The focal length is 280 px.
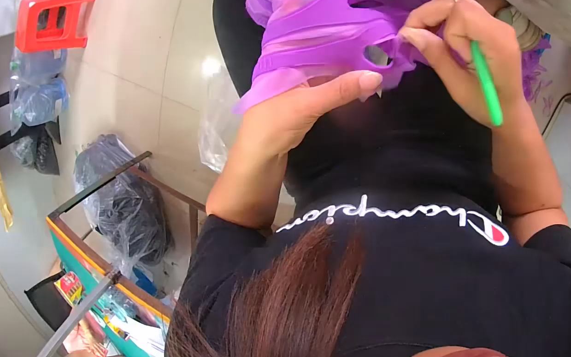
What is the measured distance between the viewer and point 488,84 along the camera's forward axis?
0.147 meters

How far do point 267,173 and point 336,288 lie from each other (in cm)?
12.4

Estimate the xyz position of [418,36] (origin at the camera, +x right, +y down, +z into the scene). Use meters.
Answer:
(0.092, -0.103, 0.170)

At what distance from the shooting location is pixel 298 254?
0.222 metres

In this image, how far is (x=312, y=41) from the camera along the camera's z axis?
181 mm

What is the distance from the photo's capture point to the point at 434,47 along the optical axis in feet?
0.541

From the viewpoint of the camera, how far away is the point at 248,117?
21.3 cm

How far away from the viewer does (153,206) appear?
1481 mm

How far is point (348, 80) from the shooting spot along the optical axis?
0.629 feet

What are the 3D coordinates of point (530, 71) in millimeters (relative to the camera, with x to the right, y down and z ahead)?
(710, -322, 562)

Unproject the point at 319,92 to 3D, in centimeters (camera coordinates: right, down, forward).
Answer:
(2.3, -6.1, 19.3)

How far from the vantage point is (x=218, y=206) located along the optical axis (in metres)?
0.341

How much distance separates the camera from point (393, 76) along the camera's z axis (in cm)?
21.3

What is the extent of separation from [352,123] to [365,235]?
0.226m
